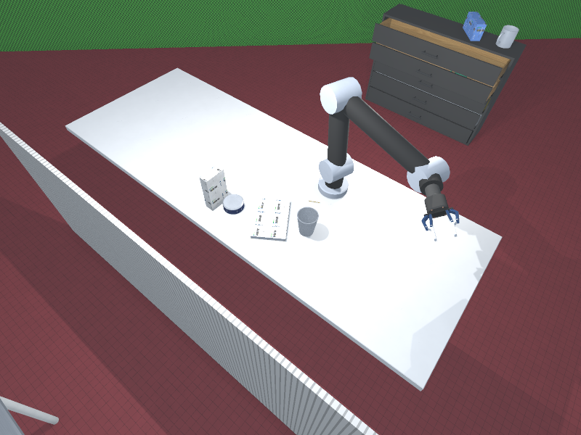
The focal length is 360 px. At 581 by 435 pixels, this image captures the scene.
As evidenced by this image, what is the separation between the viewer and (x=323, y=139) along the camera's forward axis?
270.1 cm

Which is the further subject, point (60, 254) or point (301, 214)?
point (60, 254)

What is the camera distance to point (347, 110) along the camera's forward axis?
47.79 inches

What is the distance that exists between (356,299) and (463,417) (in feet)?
2.85

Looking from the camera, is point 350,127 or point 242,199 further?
point 350,127

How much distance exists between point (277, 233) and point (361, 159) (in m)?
1.41

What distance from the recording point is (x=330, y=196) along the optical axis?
1.50 metres

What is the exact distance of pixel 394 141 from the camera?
121.5 cm

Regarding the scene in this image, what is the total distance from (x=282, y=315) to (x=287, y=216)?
65.2cm

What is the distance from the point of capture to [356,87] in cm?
119.9

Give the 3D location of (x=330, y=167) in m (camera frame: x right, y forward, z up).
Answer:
(0.156, 1.393, 0.195)

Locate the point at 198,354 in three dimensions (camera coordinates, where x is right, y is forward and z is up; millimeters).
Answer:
(-436, 1709, -654)

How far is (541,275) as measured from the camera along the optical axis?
202.5cm

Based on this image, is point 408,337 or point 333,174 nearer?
point 408,337

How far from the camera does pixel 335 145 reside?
1336mm

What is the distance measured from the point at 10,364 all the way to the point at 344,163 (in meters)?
1.77

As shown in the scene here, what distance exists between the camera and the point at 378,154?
8.584ft
